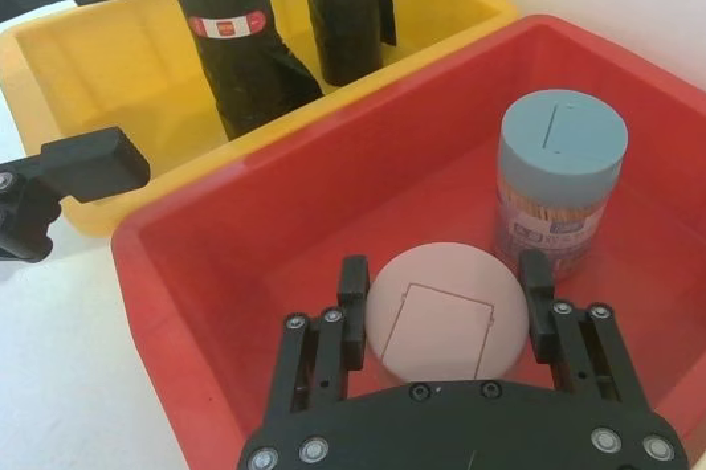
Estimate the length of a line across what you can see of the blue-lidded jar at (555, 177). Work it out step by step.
Actual span ≈ 4.6 cm
Opposite edges: (497, 161), (612, 193)
Apparent span = √((612 - 497)² + (193 - 161)²) = 119 px
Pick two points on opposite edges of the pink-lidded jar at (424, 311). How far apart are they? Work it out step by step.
Actual span ≈ 4.7 cm
Opposite edges: (366, 311), (526, 311)
Apparent span = 526 - 366 = 160 px
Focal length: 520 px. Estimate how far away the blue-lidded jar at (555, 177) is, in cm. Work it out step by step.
Depth = focal length · actual span / apparent span = 520 · 4.6 / 119 = 20.1 cm
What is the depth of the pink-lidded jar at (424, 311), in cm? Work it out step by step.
Depth = focal length · actual span / apparent span = 520 · 4.7 / 160 = 15.3 cm
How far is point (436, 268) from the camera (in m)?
0.159
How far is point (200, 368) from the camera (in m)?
0.156
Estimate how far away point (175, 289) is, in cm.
18.9
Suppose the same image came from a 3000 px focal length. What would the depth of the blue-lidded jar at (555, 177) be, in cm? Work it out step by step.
Depth = focal length · actual span / apparent span = 3000 · 4.6 / 119 = 116.0 cm
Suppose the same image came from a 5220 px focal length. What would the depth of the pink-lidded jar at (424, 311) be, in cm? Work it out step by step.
Depth = focal length · actual span / apparent span = 5220 · 4.7 / 160 = 153.3 cm
